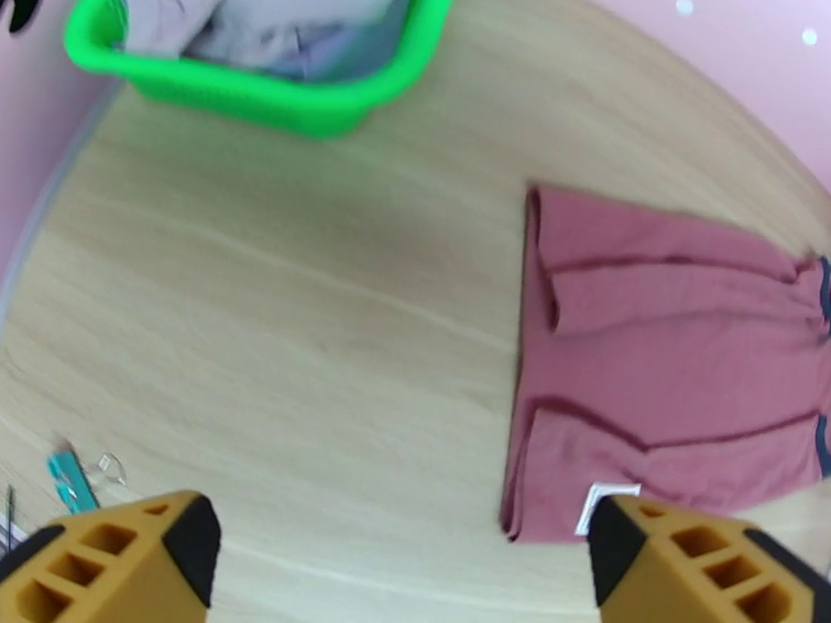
Measured from the camera, the red cloth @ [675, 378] is 12.6 in away.
Centering the tool tip on the red cloth calls for a sideways translation of 8.7 in to the right.
The jaws are nearer to one of the teal clip and the green basket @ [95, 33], namely the teal clip.
